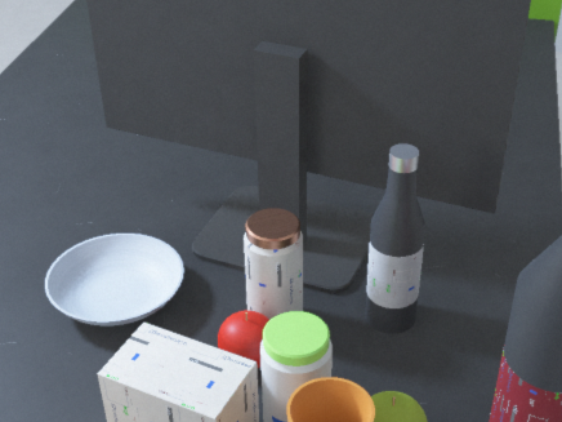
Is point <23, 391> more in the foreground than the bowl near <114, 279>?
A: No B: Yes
B: Yes
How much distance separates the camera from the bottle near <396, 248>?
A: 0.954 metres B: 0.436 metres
A: 0.954 metres
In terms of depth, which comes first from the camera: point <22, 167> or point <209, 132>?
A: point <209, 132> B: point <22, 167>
A: point <209, 132>
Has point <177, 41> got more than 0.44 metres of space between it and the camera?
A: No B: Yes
B: Yes
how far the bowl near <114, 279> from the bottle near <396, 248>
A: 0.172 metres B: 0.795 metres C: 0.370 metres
C: 0.370 metres
